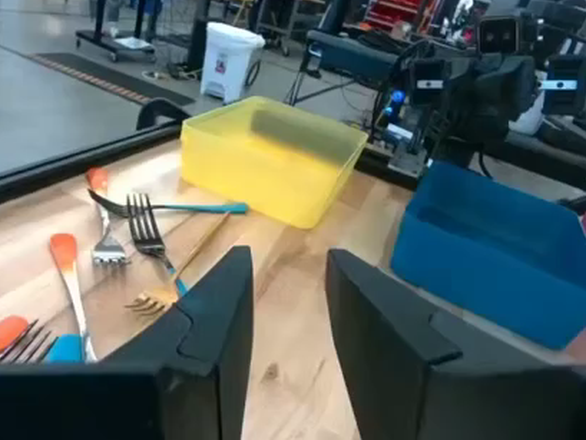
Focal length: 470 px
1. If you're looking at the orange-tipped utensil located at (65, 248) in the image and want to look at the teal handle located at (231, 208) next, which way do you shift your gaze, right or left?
Right
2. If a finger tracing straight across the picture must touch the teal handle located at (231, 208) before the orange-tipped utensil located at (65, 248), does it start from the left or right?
Right
